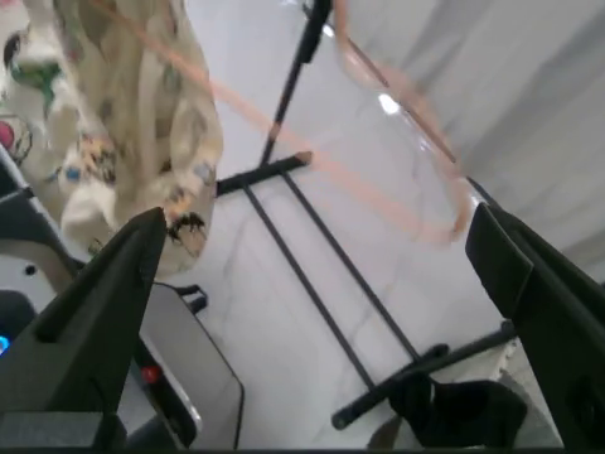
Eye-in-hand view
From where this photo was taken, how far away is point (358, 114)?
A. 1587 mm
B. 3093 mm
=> A
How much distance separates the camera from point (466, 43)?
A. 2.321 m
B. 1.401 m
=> B
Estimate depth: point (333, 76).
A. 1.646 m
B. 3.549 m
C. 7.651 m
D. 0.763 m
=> A
